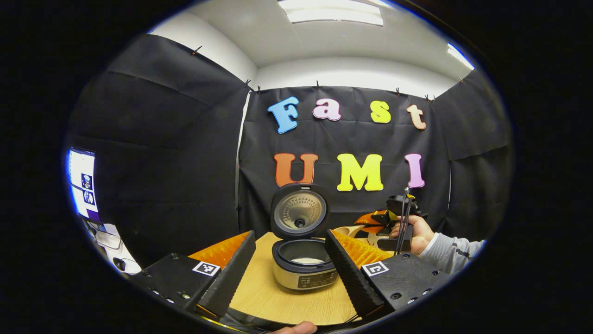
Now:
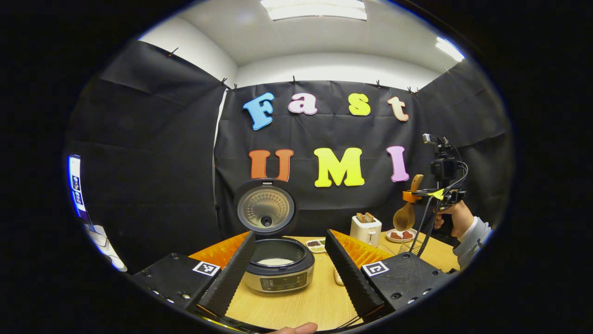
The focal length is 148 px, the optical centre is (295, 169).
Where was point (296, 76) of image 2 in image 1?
[319, 81]
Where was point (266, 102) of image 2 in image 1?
[290, 106]
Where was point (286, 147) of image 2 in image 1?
[311, 152]
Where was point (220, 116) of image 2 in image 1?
[245, 118]
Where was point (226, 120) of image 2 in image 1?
[250, 122]
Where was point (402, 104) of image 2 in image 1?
[420, 112]
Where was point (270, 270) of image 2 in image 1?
[306, 268]
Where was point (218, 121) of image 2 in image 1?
[242, 123]
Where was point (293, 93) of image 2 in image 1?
[317, 98]
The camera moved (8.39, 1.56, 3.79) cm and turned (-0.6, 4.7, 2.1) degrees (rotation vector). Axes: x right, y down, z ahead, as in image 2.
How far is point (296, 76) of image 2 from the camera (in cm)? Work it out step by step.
Match in image 1: (319, 81)
Lens distortion: too large to triangulate
Estimated depth ≈ 116.6 cm
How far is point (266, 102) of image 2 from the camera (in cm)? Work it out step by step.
Match in image 1: (290, 106)
Lens distortion: too large to triangulate
Estimated depth ≈ 105.7 cm
